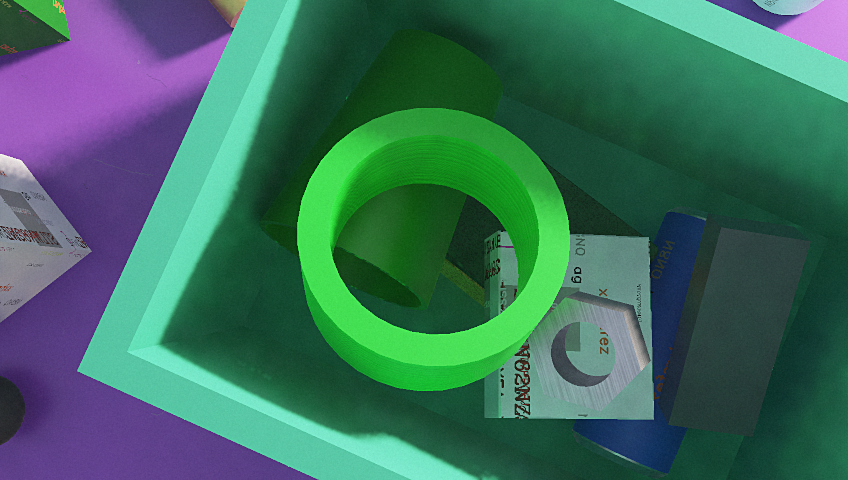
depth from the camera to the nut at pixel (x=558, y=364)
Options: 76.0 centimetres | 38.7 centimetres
38.7 centimetres
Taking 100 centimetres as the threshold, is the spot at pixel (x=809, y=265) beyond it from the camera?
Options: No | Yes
No
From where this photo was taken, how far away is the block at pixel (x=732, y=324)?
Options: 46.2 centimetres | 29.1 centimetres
46.2 centimetres
